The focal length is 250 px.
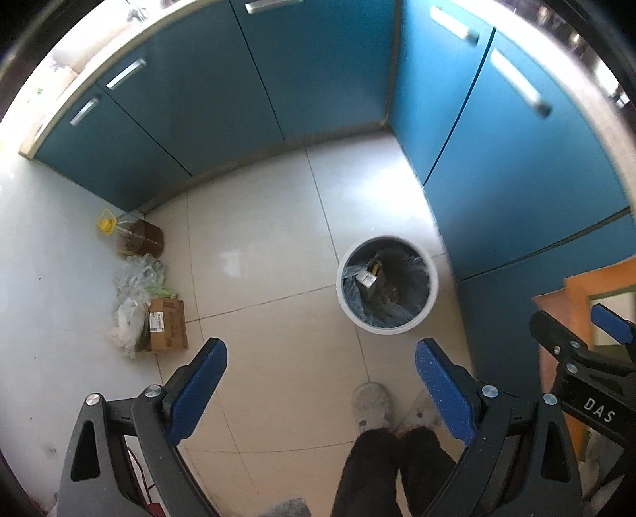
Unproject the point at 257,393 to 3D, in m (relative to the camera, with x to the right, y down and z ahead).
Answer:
(-0.223, 0.445, 0.782)

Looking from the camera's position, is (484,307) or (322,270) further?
(322,270)

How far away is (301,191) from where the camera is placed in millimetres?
906

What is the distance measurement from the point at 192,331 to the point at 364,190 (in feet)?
2.87

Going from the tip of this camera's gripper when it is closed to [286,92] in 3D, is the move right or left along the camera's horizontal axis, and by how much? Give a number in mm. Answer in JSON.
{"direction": "left", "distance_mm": 100}

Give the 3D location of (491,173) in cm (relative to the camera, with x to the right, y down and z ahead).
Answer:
(34.8, -19.8, 36.6)

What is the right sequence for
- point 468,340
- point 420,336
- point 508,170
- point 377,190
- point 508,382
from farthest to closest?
point 377,190 → point 420,336 → point 468,340 → point 508,382 → point 508,170

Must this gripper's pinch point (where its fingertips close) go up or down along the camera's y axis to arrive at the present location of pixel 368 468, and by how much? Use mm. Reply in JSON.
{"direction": "down", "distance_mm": 451}

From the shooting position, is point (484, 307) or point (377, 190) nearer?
point (484, 307)

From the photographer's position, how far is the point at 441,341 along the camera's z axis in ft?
2.44

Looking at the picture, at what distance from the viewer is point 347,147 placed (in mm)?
919

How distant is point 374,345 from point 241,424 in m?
0.60

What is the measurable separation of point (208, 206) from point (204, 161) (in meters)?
0.21

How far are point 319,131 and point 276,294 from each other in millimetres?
643

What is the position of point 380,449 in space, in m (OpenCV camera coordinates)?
(0.168, 0.486, 0.511)

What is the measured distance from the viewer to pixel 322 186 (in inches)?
35.38

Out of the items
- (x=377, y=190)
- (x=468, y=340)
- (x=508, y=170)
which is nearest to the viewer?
(x=508, y=170)

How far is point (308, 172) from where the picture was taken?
91.8cm

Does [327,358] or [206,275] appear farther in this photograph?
[206,275]

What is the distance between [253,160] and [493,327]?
40.62 inches

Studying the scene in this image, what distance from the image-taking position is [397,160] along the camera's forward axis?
881mm

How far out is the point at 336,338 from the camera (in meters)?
0.79

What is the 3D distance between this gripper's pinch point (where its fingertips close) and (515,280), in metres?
0.47

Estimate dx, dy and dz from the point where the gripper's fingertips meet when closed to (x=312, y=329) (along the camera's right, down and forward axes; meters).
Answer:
(-0.021, 0.162, 0.675)

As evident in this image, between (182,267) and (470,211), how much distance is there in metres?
1.05

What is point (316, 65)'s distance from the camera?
1.679ft

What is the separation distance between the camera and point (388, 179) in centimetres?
87.0
